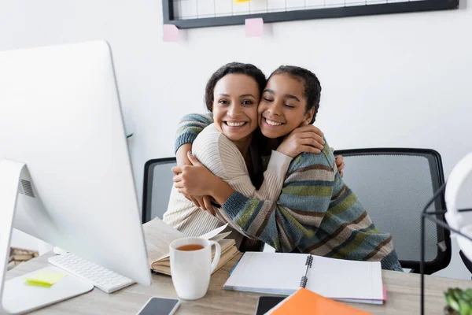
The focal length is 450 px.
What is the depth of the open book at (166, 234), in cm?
103.3
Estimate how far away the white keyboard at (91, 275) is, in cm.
95.6
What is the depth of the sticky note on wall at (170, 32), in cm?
204.9
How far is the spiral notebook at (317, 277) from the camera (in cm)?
89.8
